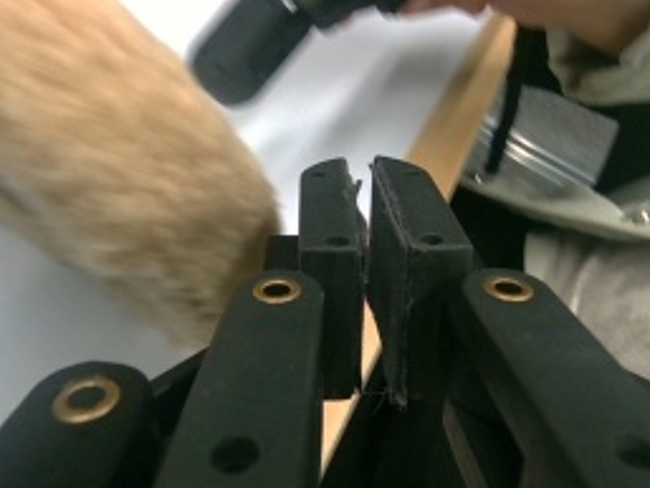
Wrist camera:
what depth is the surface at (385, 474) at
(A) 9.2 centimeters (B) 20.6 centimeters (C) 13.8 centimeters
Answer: B
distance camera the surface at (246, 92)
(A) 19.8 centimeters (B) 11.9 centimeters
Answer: A
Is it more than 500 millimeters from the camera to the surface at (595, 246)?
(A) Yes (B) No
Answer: B
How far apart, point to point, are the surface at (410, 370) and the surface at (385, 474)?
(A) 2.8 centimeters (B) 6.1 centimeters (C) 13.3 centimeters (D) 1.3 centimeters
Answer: C
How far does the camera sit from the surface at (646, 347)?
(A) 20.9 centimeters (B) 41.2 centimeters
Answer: A
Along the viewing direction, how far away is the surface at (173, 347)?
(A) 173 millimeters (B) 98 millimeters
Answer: A
